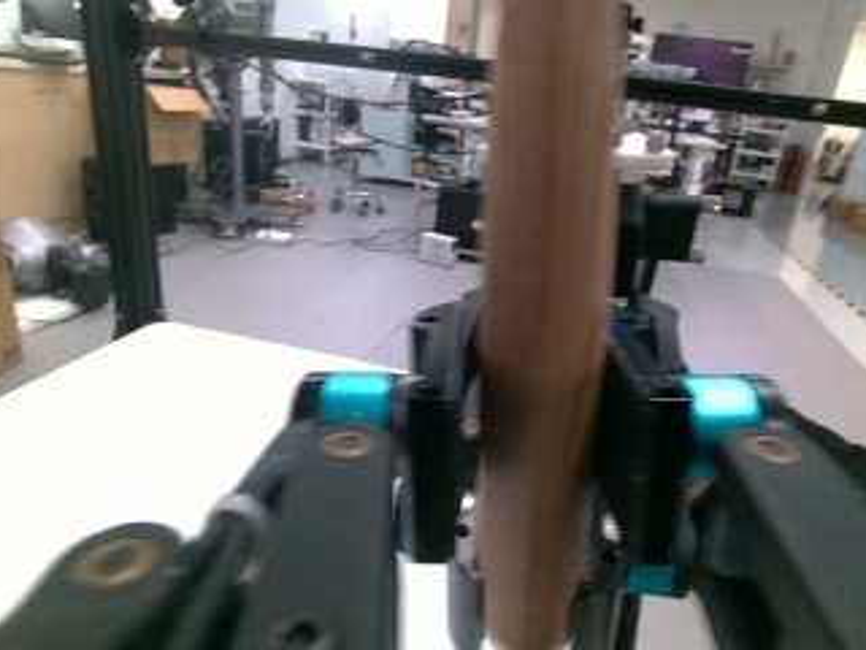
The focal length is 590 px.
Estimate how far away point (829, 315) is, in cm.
317.1
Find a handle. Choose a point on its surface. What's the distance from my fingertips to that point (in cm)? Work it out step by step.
Where the fingertips would meet: at (520, 357), depth: about 11.2 cm
Handle: at (548, 272), depth: about 8.1 cm
Forward = object depth - fingertip depth = 8.1 - 11.2 = -3.1 cm
Right of the fingertips: about 0.1 cm
Down from the fingertips: about -1.4 cm
Total distance = sqrt(forward^2 + right^2 + down^2) = sqrt((-3.1)^2 + 0.1^2 + (-1.4)^2) = 3.4 cm
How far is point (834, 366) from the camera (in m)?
2.506
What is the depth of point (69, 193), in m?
2.830
